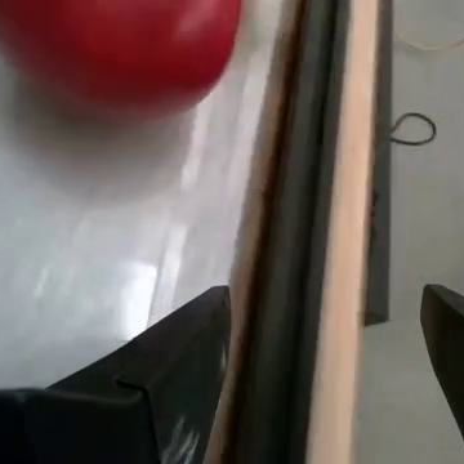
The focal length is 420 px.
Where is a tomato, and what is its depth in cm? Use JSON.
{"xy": [108, 53], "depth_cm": 9.7}
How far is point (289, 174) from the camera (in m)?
0.15
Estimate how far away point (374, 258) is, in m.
0.51
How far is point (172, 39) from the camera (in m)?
0.10
